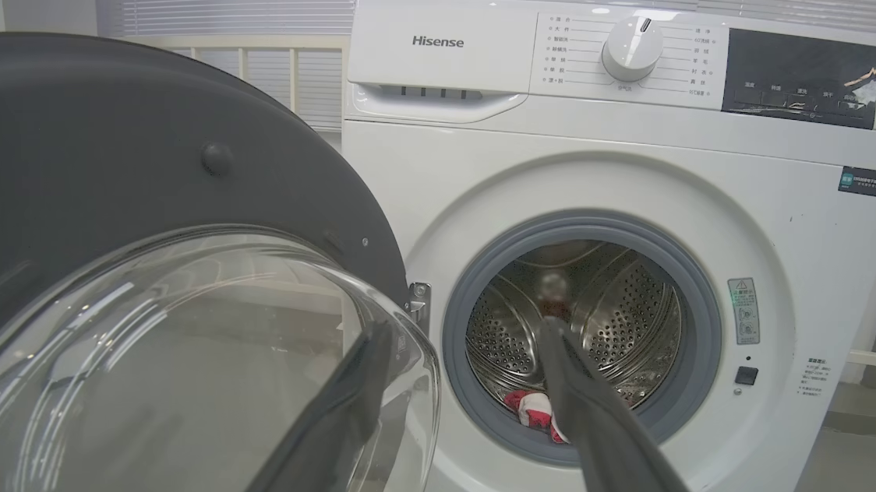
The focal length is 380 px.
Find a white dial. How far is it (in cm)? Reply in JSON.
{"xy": [635, 42], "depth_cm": 34.9}
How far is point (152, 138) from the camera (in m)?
0.147
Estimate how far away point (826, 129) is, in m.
0.354
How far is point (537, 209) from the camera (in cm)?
41.7
